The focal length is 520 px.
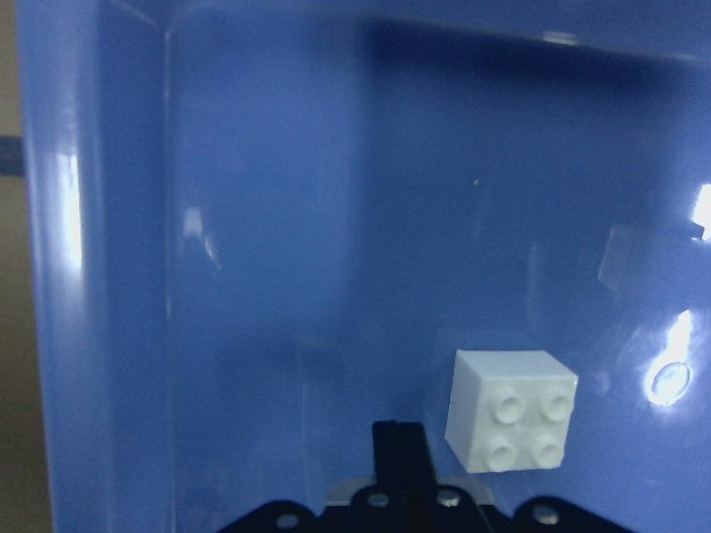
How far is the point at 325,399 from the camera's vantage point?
0.165 metres

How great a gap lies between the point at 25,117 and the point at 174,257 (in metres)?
0.052

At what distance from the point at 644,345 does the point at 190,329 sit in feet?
0.504

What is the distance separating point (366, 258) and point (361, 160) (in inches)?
1.13

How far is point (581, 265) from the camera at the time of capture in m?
0.171

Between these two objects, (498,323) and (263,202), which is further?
(498,323)

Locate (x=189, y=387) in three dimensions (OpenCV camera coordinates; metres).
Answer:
(-0.049, 0.036, 0.154)

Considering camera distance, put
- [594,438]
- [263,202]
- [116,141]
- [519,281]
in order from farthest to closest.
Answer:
[594,438] → [519,281] → [263,202] → [116,141]

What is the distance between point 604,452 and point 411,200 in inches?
4.85

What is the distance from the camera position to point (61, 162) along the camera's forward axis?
105 millimetres

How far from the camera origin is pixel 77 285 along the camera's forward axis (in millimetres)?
112

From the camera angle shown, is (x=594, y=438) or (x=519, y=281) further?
(x=594, y=438)

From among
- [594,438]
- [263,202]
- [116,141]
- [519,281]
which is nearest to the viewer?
[116,141]

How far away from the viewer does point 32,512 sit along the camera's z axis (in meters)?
0.156

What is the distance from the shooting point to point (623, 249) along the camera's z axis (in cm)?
17.2

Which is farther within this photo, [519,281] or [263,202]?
[519,281]

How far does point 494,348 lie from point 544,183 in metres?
0.056

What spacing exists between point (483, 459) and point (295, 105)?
11.6cm

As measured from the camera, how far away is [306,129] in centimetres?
14.2

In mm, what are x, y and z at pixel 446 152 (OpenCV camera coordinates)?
(26, -33, 152)

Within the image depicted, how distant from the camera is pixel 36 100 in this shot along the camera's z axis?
0.101 meters

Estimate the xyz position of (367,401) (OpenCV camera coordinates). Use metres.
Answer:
(0.004, 0.044, 0.168)

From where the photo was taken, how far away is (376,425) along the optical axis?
156mm
